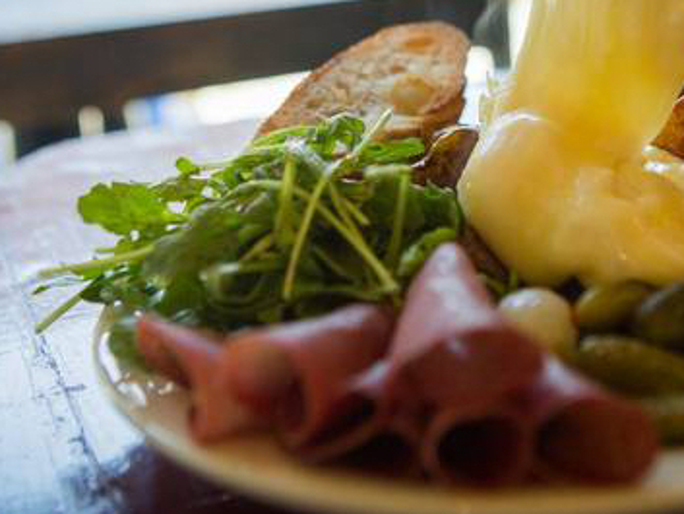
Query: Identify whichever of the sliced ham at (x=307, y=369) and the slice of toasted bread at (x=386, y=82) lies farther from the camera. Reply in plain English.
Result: Of the sliced ham at (x=307, y=369) and the slice of toasted bread at (x=386, y=82), the more distant from the viewpoint is the slice of toasted bread.
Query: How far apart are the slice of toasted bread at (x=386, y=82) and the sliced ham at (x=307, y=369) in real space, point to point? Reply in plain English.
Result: A straight line from the slice of toasted bread at (x=386, y=82) to the sliced ham at (x=307, y=369) would be 0.301 meters long.
